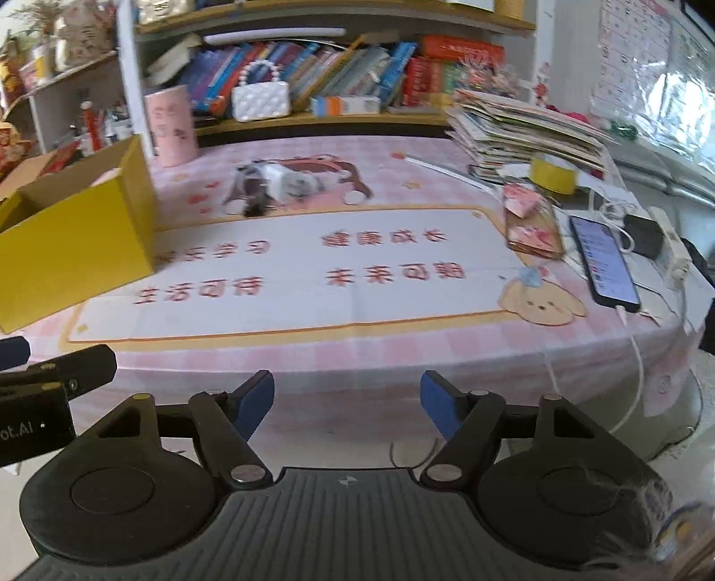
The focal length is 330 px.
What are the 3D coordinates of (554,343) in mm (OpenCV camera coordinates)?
(189, 42, 259)

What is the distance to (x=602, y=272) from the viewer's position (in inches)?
12.31

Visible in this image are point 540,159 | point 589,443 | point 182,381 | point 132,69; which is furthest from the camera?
point 132,69

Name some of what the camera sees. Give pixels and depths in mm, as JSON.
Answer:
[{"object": "phone", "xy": [603, 264], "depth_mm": 321}, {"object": "mat", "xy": [291, 267], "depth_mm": 332}]

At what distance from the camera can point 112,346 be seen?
9.95 inches

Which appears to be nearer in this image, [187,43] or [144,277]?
[144,277]

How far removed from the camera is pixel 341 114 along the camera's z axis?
26.52 inches

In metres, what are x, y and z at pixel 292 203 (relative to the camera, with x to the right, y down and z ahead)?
(-0.072, -0.127, 0.436)

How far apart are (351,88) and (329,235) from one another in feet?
1.74

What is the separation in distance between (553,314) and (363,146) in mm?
496

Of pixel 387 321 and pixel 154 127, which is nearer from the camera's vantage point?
pixel 387 321

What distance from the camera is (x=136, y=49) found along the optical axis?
18.81 inches

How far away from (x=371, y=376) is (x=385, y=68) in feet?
2.41

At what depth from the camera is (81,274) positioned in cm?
27.6

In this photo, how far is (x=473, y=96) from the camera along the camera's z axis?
53.2cm

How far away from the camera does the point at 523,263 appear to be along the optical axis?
342 millimetres

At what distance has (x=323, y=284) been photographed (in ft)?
1.03

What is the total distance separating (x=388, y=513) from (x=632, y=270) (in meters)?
0.47
